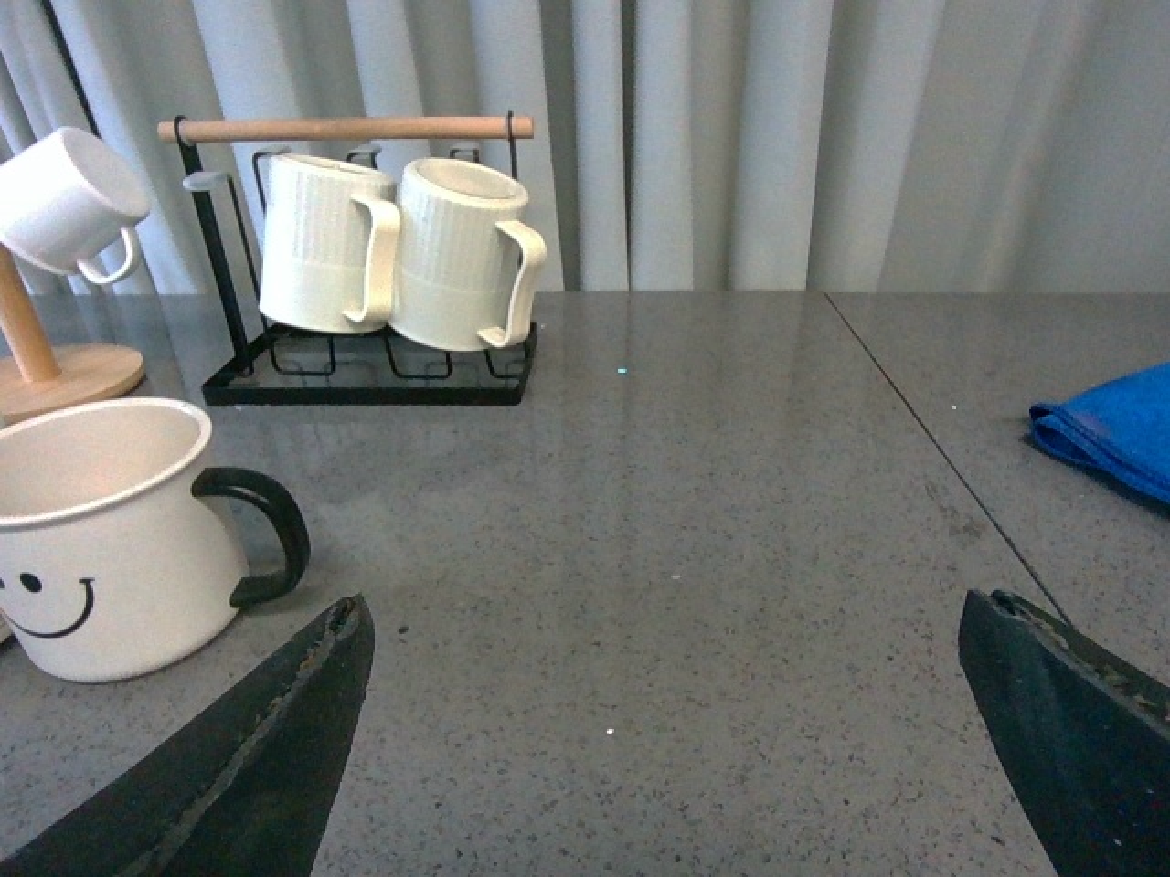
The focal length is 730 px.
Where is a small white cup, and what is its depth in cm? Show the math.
Position in the image: (70, 196)
Endpoints: (59, 273), (84, 132)
Size in pixels = √((84 - 59)² + (273 - 132)²) = 143 px
True size ≈ 9.2 cm
Depth = focal length · true size / size in pixels = 730 · 9.2 / 143 = 47.0 cm
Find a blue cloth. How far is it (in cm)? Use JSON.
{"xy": [1110, 428], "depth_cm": 41.5}
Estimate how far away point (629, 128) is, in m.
0.669
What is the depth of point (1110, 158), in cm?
68.0
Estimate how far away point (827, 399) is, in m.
0.514
